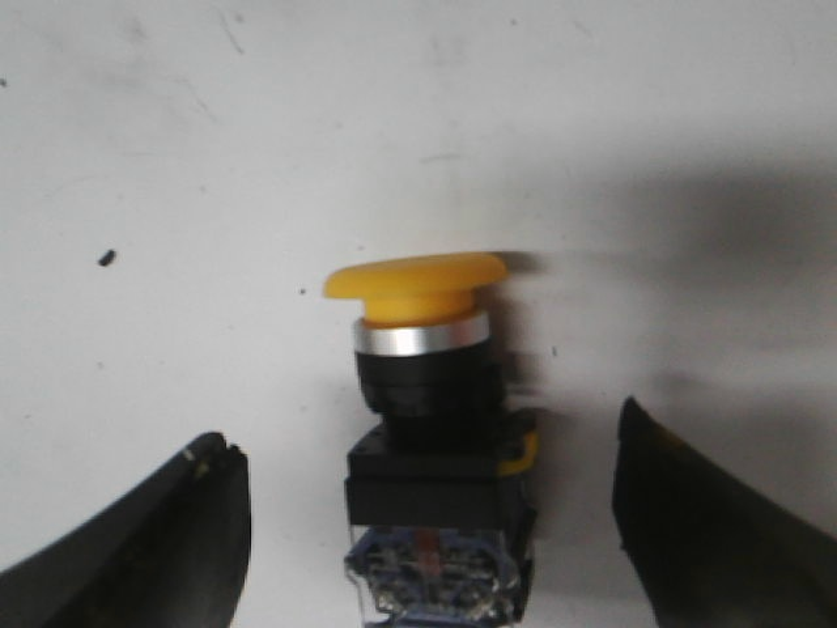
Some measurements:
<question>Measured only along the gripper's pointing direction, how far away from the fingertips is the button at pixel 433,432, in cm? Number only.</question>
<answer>1.6</answer>
